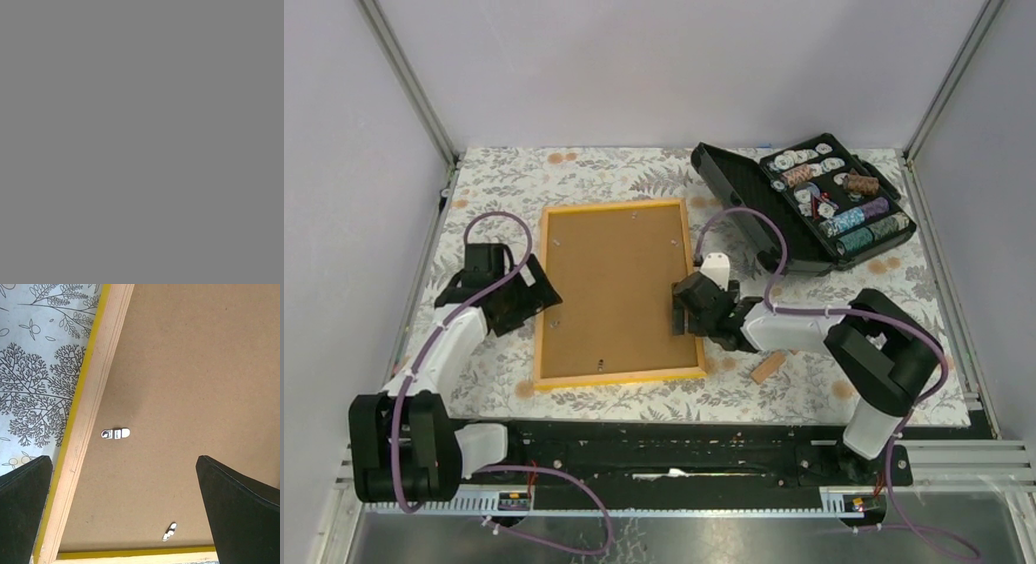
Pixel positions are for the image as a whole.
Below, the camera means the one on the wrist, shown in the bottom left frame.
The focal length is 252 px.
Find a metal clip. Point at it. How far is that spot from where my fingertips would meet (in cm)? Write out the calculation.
Where the fingertips would meet: at (125, 458), depth ≈ 14.9 cm
Metal clip: at (116, 433), depth ≈ 20.9 cm
Ahead = object depth - fingertip depth = 20.9 - 14.9 = 6.0 cm
Right of the fingertips ≈ -0.8 cm
Down from the fingertips ≈ -1.3 cm
Total distance = √(ahead² + right² + down²) = √(6.0² + (-0.8)² + (-1.3)²) = 6.2 cm
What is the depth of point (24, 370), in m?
0.172
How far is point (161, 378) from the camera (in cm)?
20.7
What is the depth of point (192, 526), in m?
0.287
